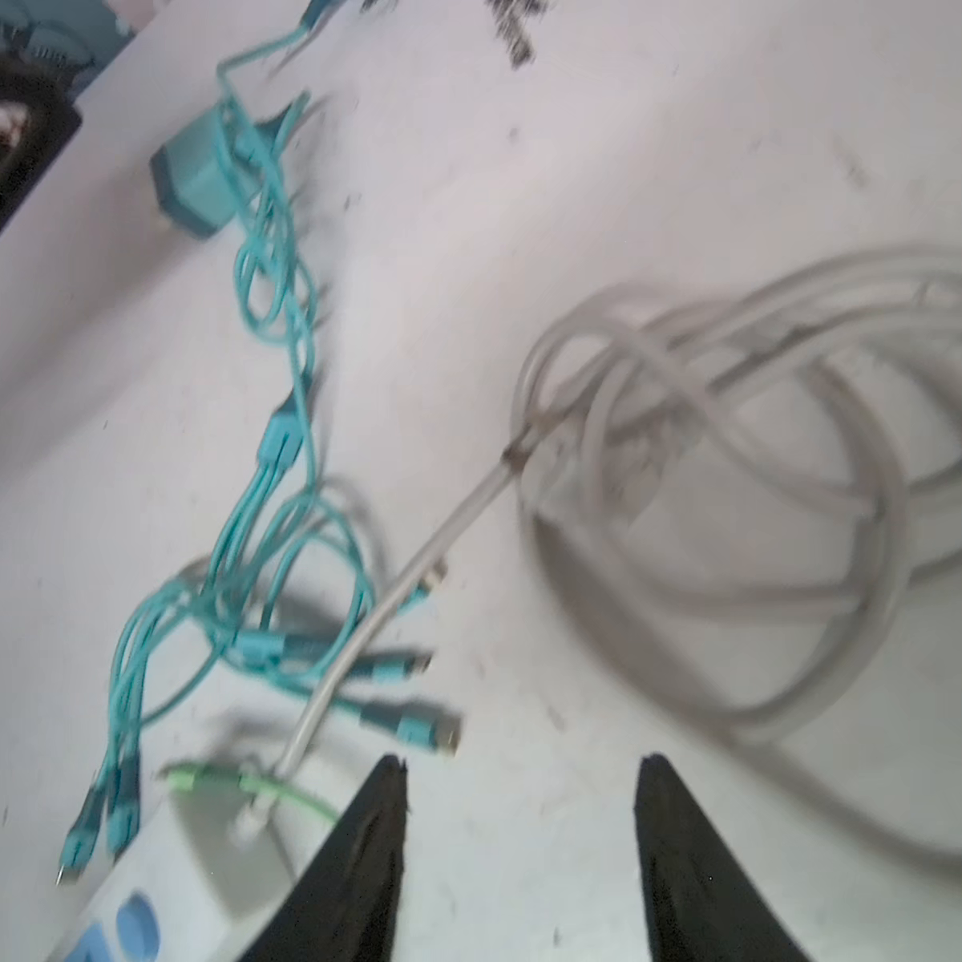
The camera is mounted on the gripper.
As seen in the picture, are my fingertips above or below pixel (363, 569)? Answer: below
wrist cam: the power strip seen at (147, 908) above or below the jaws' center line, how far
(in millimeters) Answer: 127 mm down
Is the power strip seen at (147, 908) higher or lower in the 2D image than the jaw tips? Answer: lower
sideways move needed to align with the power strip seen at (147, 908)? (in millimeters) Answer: 131 mm left
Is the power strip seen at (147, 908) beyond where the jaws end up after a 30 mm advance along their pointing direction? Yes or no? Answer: yes
